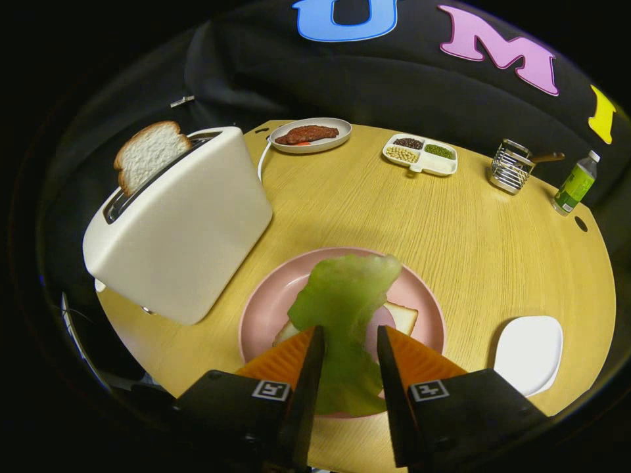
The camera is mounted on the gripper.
Looking at this photo, what's the depth of the surface at [478, 248]?
A) 402 mm B) 145 mm C) 242 mm D) 87 mm
C) 242 mm
So how far is the surface at [198, 125] from the surface at [351, 92]?
A) 1144 mm B) 336 mm C) 620 mm
C) 620 mm
Could you estimate how far the surface at [457, 295] is from the camera?
A) 208 mm B) 325 mm C) 507 mm
A) 208 mm
Does the surface at [263, 142] lie beyond 360 mm of the camera?
A) No B) Yes
B) Yes
How far off is the surface at [198, 125] from whoever took this picture?
A) 1364 mm B) 672 mm C) 2770 mm D) 331 mm
B) 672 mm
Which is nearest the camera out of the surface at [351, 92] and the surface at [238, 159]?
A) the surface at [351, 92] B) the surface at [238, 159]
B) the surface at [238, 159]
Give an estimate of the distance between the surface at [238, 159] and the surface at [263, 142].
A) 405 mm B) 630 mm
A) 405 mm
What depth would a depth sensor at the camera report for the surface at [202, 274]?
A) 206 mm B) 97 mm C) 919 mm D) 435 mm
A) 206 mm
